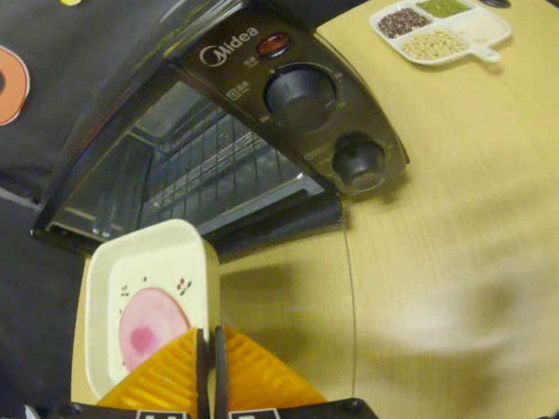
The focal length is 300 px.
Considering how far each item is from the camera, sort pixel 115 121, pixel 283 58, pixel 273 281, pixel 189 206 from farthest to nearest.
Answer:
pixel 189 206
pixel 273 281
pixel 115 121
pixel 283 58

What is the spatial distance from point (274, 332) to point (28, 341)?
1039mm

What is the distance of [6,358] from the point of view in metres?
0.576

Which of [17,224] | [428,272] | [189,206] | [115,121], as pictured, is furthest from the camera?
[17,224]

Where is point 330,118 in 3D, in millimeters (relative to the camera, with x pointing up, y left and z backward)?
(55, -30, -154)

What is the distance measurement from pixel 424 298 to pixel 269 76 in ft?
0.621

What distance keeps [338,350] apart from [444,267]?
0.107m

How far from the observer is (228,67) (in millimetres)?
124

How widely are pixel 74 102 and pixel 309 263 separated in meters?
0.645

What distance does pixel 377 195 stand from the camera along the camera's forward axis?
0.823ft

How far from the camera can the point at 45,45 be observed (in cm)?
37.0

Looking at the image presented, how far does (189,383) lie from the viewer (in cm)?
8.6

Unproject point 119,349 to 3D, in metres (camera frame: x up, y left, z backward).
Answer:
(-0.121, 0.112, -0.176)

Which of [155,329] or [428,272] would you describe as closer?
[155,329]

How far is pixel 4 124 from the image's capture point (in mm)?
494

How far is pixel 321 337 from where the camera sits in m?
0.223

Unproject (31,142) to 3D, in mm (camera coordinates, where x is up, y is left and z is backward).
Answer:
(218, 651, -580)

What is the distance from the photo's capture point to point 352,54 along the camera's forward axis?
336mm

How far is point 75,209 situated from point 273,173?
230 mm

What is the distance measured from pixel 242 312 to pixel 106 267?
0.472ft

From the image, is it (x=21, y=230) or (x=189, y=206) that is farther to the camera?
(x=21, y=230)

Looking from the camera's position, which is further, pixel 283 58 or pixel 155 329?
pixel 155 329

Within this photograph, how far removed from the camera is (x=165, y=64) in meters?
0.122
